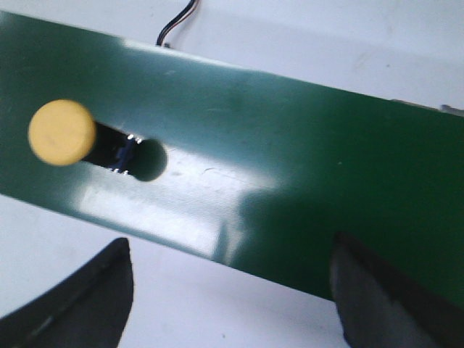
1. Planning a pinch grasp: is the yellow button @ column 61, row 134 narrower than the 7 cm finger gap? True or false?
True.
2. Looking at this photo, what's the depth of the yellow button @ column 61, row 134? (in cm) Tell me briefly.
The yellow button @ column 61, row 134 lies at roughly 15.4 cm from the camera.
